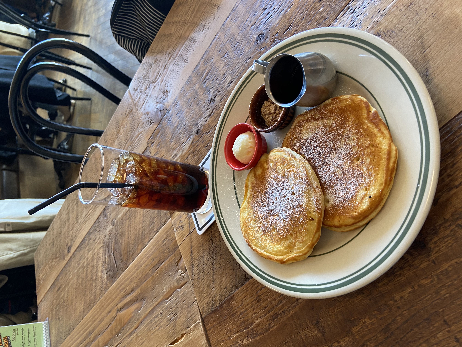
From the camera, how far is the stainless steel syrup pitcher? Around 352mm
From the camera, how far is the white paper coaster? Around 447mm
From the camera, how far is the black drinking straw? Around 386mm
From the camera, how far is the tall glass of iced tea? Around 402mm
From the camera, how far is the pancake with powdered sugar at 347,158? Around 322mm
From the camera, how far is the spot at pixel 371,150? Around 308mm
